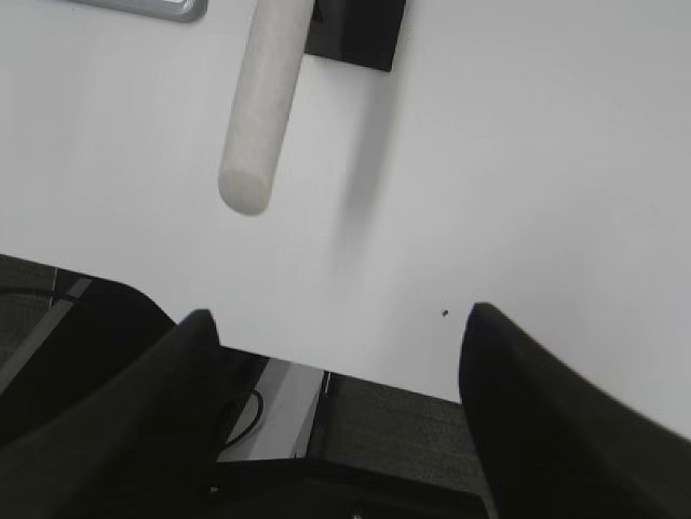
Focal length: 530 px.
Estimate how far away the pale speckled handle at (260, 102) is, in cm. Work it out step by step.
Real size: about 1.8 cm
Edge pixels: (234, 97), (289, 109)
Size in the image = sqrt((289 - 234)^2 + (109 - 97)^2) = 56 px
Depth = focal length * real size / size in the image = 530 * 1.8 / 56 = 17.0 cm
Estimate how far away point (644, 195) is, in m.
0.32
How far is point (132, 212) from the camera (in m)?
0.33
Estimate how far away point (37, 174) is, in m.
0.33
